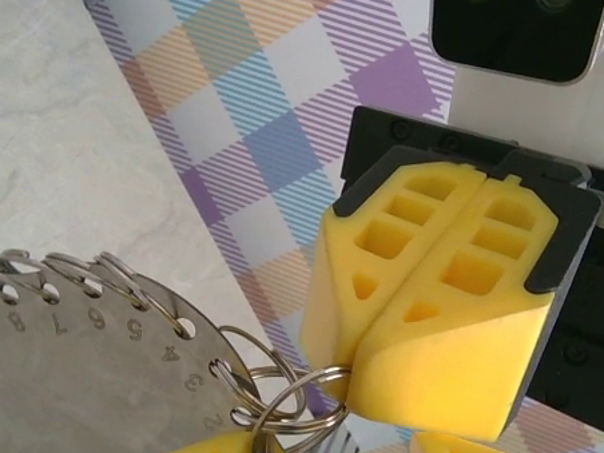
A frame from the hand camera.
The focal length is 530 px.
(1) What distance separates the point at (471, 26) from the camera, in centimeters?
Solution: 13.9 centimeters
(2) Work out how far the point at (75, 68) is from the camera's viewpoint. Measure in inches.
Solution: 25.0 inches
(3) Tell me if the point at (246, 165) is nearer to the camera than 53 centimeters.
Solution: no
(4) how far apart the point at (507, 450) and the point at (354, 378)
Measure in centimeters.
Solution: 78.3 centimeters
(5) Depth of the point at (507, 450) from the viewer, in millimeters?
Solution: 743 millimeters
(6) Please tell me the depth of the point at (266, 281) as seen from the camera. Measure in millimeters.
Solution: 805 millimeters
